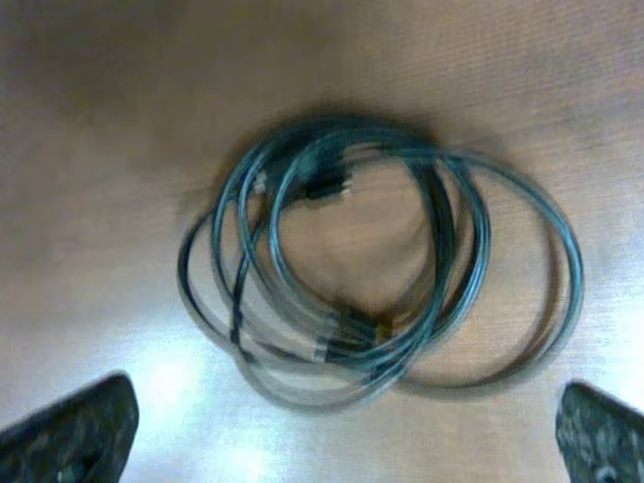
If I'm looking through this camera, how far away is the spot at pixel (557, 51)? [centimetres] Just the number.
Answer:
18.0
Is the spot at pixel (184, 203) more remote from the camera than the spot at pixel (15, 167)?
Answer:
no
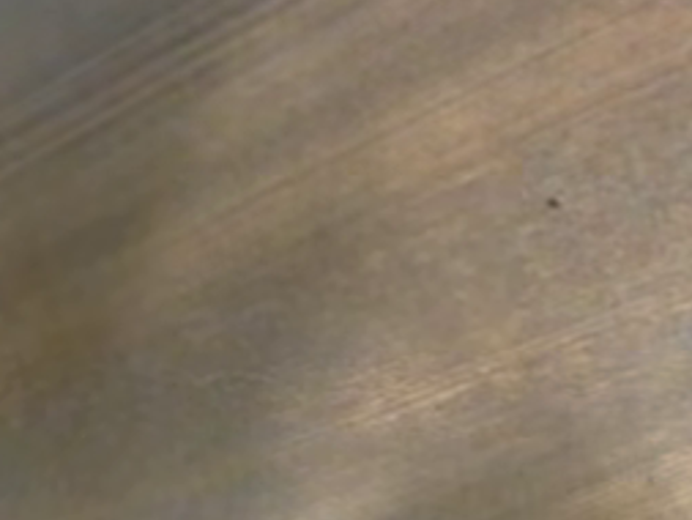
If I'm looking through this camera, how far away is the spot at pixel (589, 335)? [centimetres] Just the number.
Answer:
31.6
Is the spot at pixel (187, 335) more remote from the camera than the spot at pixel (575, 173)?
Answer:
yes
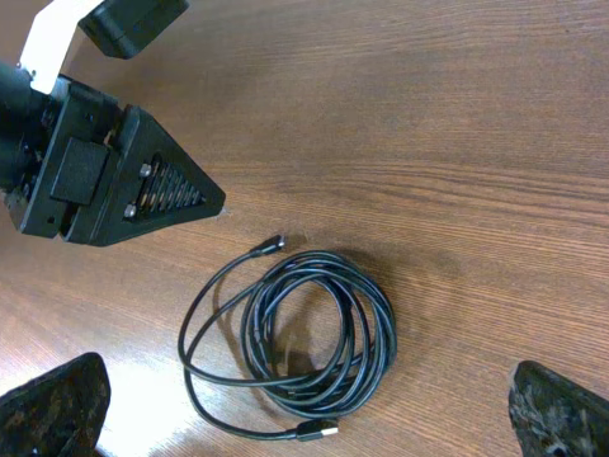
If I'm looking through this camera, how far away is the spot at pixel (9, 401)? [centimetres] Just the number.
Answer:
6.9
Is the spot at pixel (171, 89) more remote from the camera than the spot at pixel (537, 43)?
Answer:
yes
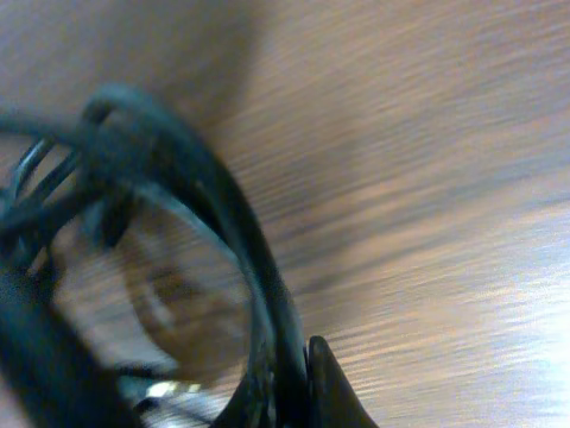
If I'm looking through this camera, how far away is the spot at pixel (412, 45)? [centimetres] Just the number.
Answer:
11.9
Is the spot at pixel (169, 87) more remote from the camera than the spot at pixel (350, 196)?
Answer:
yes
